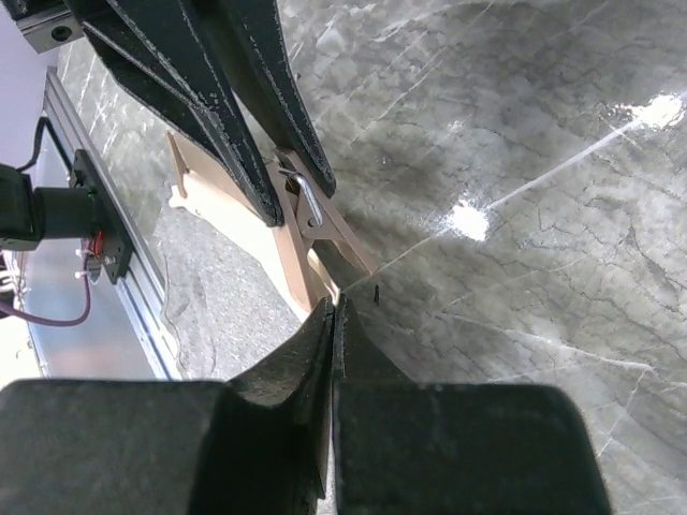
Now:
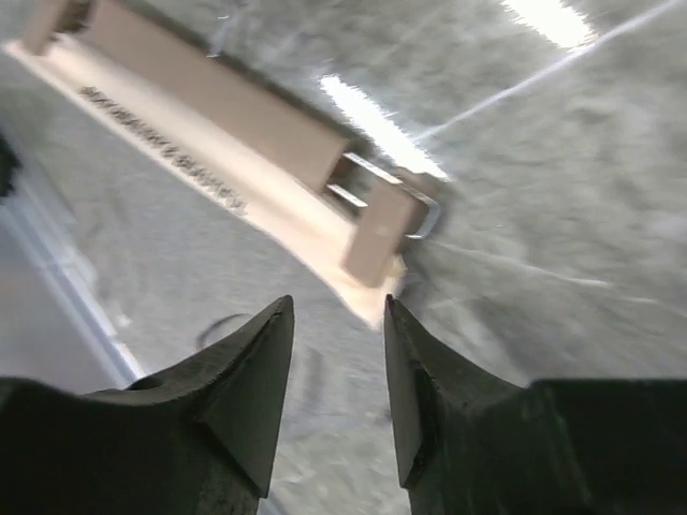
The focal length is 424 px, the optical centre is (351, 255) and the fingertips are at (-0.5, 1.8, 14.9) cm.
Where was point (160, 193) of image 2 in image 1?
[231, 282]
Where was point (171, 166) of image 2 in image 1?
[242, 260]
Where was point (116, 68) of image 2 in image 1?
[218, 191]
